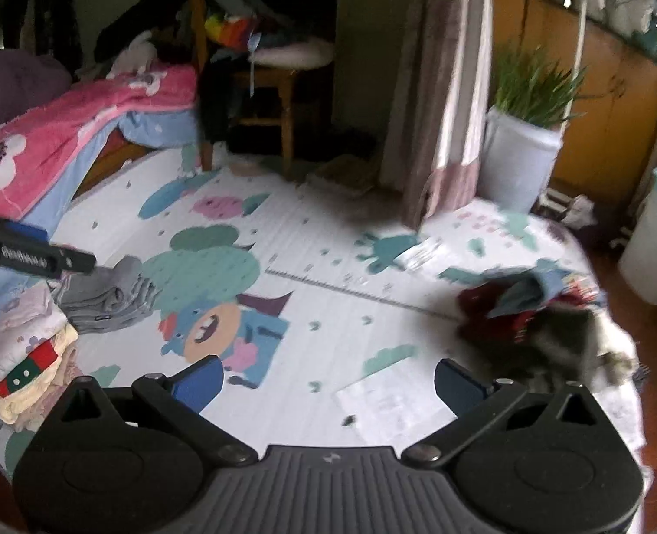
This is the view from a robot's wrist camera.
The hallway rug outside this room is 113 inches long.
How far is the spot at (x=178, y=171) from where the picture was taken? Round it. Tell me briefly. 113 centimetres, roughly.
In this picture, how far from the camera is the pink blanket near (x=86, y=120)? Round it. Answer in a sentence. The camera is 62 centimetres from the pink blanket near (x=86, y=120).
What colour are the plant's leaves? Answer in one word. Green
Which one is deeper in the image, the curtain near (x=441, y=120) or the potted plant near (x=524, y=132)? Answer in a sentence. The potted plant is further.
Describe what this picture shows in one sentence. A dark robot gripper is held over a pale mat with cartoon pictures on the floor, with piles of clothes on either side, a bed at the left and a potted plant by a curtain behind.
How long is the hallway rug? The hallway rug is 113 inches long.
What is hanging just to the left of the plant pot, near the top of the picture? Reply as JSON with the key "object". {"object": "curtain"}
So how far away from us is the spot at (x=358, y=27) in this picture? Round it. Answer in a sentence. The spot at (x=358, y=27) sits about 110 centimetres away.
